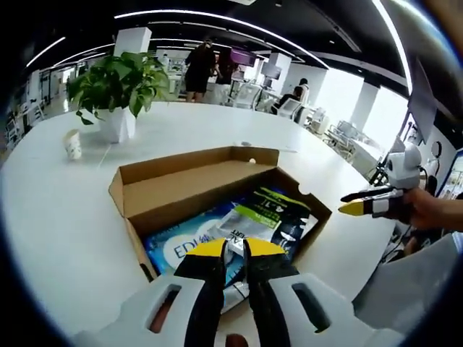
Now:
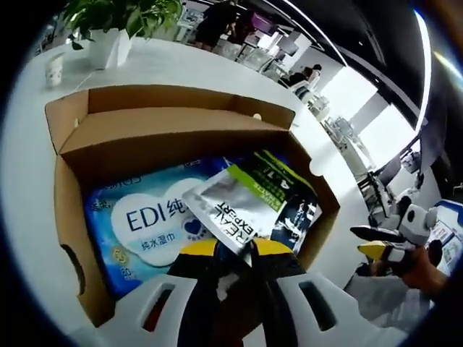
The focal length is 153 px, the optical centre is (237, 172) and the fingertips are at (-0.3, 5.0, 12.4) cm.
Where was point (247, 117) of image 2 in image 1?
[244, 164]
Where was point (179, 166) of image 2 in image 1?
[202, 213]
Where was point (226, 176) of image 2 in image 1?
[234, 213]
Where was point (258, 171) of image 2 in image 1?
[257, 205]
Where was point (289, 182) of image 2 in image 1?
[283, 206]
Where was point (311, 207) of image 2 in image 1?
[303, 219]
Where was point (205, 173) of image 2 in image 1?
[220, 214]
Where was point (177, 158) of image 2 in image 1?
[200, 208]
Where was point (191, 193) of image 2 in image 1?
[213, 228]
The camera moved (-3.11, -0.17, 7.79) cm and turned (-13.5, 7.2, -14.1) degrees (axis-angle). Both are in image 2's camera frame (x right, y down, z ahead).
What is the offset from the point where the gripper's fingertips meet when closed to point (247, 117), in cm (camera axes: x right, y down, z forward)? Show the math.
In image 1: (244, 164)
Lens distortion: small
With the camera's turn undone = (244, 164) rotated by (13.5, -7.2, 14.1) degrees = (231, 127)
Disparity in x = 231 - 247 = -16 px
Pixels from centre = 231 - 237 = -6 px
Depth = (focal length * move right - pixels from centre * move ahead) / disparity = (153 * (-3.11) - (-6) * 7.79) / (-16) = (-475.83 - (-46.74)) / (-16) = -429.09 / (-16) = 26.8 cm
Right of the camera ~ 1.8 cm
Down from the camera ~ -10.1 cm
Offset = (right, down, depth) - fingertips = (1.8, -10.1, 26.8) - (-0.3, 5.0, 12.4) = (2.1, -15.1, 14.4) cm
Would closing now pinch that exact spot? no
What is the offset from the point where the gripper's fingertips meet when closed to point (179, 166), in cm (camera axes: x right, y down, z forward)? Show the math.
In image 1: (202, 213)
Lens distortion: small
With the camera's turn undone = (202, 213) rotated by (13.5, -7.2, 14.1) degrees = (178, 165)
Disparity in x = 178 - 179 = -1 px, too small to triangulate
Estimated depth ~ 15.2 cm
Right of the camera ~ -6.1 cm
Down from the camera ~ -0.6 cm
Offset = (right, down, depth) - fingertips = (-6.1, -0.6, 15.2) - (-0.3, 5.0, 12.4) = (-5.8, -5.6, 2.8) cm
Would closing now pinch that exact spot? no
